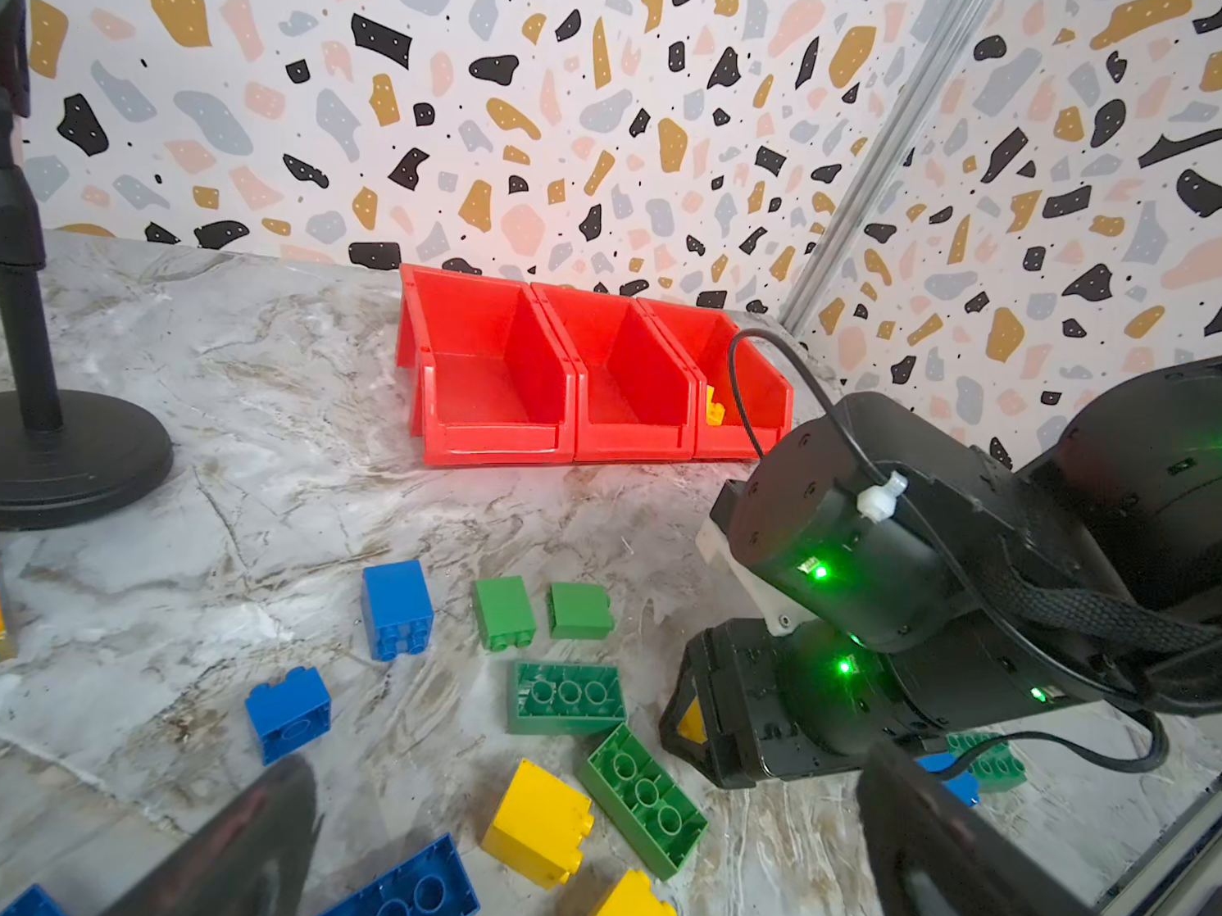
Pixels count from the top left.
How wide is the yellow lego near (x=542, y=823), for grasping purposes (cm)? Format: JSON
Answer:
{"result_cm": 4.2}
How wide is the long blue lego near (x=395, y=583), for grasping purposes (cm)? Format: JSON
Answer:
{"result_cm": 3.5}
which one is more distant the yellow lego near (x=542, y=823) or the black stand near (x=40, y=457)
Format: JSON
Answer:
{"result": "black stand"}
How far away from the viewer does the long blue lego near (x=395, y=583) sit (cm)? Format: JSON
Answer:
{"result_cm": 31.5}
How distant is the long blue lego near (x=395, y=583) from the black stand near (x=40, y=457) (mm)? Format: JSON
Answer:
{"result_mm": 199}
